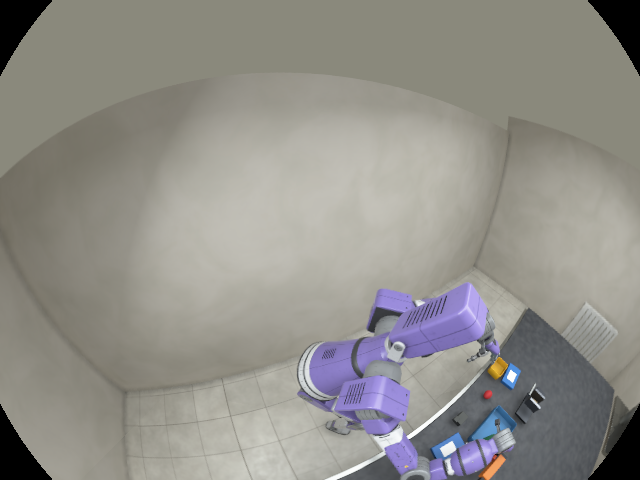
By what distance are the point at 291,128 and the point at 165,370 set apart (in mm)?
1883

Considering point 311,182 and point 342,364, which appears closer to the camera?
point 342,364

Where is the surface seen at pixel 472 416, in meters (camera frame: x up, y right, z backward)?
(-0.777, 0.672, -0.553)

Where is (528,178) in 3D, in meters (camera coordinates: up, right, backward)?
(0.729, 2.470, -1.640)

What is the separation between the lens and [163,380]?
1.206m

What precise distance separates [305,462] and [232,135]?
1960 mm

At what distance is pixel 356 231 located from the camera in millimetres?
1307

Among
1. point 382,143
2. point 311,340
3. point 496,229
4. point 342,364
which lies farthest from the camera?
point 496,229

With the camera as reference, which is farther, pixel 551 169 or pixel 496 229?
pixel 496 229

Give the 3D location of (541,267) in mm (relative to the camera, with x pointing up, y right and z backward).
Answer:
(-339, 2731, -1650)

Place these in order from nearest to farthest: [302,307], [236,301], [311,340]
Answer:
[236,301], [302,307], [311,340]

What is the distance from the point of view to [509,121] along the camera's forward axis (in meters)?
1.622

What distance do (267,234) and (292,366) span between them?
1.244m

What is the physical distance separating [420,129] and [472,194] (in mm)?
1125

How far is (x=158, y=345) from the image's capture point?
1051mm

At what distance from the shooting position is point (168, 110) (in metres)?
0.596

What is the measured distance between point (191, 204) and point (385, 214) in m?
1.115

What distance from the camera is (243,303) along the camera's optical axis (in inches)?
47.06

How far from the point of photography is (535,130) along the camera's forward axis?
1346 mm

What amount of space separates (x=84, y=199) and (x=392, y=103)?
162.8 cm

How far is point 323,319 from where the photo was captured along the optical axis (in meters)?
1.594

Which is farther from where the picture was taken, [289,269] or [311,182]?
[289,269]

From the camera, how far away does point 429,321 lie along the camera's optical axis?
1.429ft
